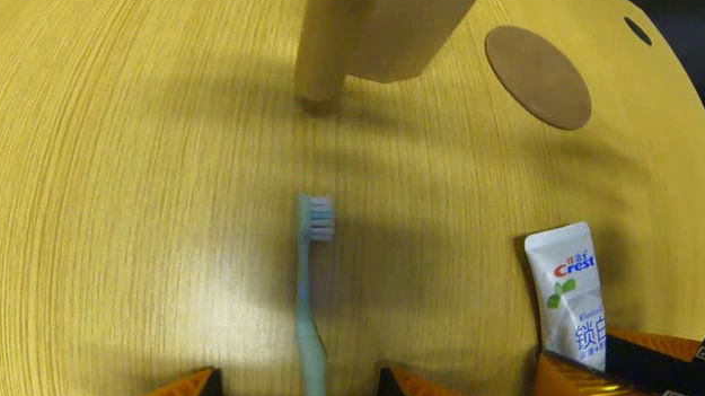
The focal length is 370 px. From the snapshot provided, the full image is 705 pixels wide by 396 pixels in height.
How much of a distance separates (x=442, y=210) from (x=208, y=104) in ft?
0.432

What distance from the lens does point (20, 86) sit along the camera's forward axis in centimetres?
14.3

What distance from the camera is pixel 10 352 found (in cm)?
10.6

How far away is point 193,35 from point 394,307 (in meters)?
0.198

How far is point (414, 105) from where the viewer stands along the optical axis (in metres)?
0.191

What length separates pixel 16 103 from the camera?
5.52 inches

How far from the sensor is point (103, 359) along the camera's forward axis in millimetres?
121

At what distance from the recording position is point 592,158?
0.221 m

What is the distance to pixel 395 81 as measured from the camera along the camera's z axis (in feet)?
0.632

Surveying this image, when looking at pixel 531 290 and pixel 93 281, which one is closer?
pixel 93 281

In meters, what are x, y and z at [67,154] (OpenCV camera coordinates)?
(-0.144, -0.031, 0.142)

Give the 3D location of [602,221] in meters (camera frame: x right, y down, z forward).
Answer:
(0.176, 0.012, 0.208)

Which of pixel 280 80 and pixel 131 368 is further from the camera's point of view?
pixel 280 80

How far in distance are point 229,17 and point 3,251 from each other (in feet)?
0.648

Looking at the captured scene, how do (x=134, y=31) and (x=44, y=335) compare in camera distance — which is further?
(x=134, y=31)

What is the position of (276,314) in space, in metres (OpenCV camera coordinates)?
(-0.032, 0.057, 0.147)

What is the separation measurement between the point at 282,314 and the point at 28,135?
0.590ft

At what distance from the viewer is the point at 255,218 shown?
0.156 metres

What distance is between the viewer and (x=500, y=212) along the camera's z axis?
0.186 meters

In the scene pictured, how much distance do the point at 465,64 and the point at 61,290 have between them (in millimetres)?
268

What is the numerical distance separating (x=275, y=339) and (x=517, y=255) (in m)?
0.135
